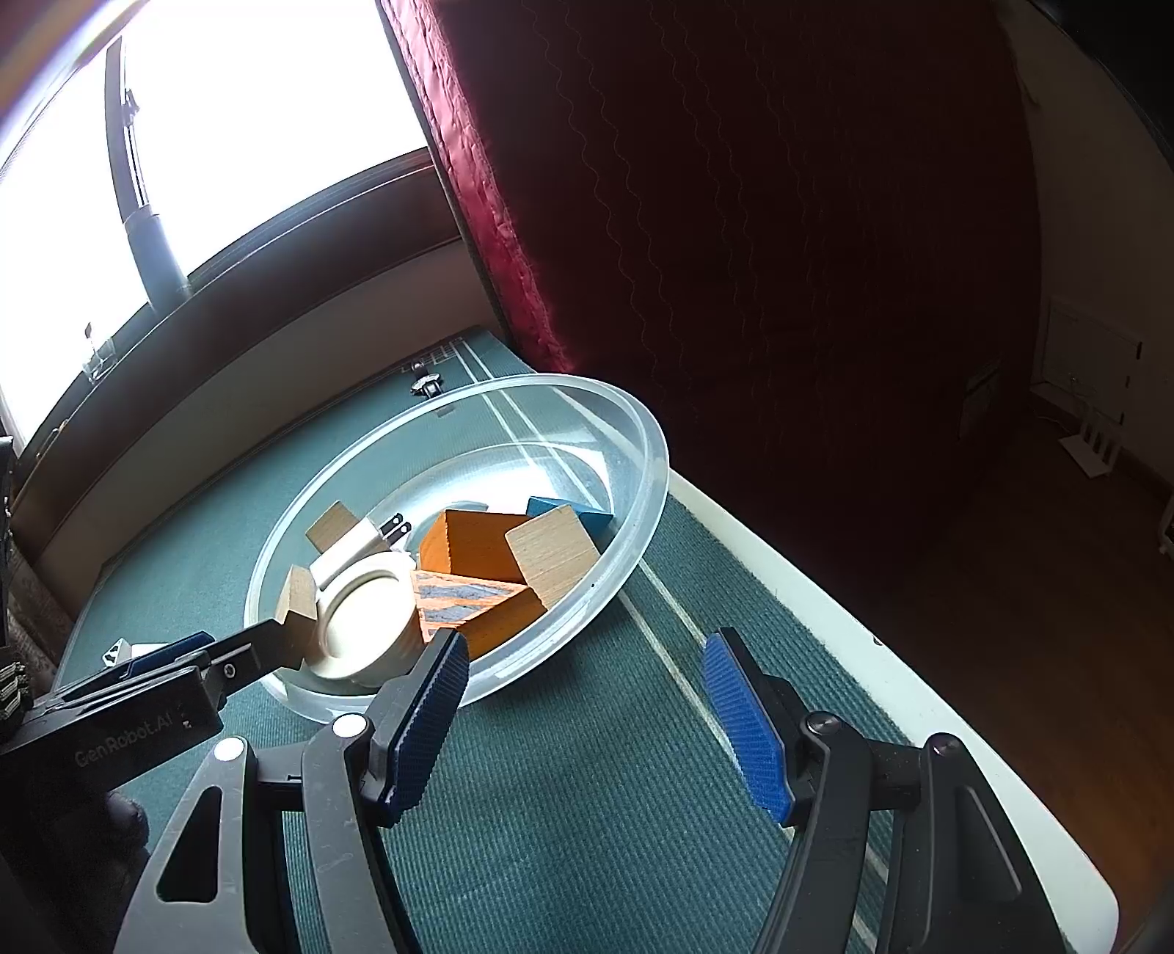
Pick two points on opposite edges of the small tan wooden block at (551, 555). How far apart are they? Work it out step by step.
Actual size ~ 3.0 cm
Edge pixels: (522, 573), (587, 535)
Size in the image = sqrt((587 - 522)**2 + (573 - 535)**2) = 75 px
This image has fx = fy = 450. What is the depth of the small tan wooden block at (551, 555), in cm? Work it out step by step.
Distance from the camera = focal length * actual size / size in the image = 450 * 3.0 / 75 = 18.0 cm
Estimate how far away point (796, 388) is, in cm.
43.9
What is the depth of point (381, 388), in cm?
47.6
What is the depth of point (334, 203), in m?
0.43
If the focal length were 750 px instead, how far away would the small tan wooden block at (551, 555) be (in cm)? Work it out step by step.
Distance from the camera = focal length * actual size / size in the image = 750 * 3.0 / 75 = 30.0 cm
